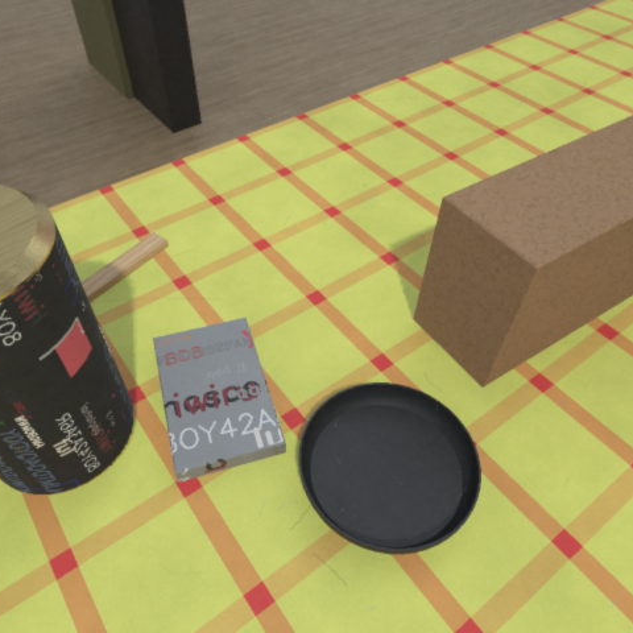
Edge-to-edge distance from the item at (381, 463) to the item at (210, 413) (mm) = 7 millimetres
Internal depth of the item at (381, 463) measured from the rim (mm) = 11 millimetres
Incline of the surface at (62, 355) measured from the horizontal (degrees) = 90°
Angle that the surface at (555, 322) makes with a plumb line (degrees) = 0°
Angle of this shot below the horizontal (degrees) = 49°
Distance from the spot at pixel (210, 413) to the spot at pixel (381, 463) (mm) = 83 millimetres
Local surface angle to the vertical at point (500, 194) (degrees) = 90°
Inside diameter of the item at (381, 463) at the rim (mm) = 77 millimetres
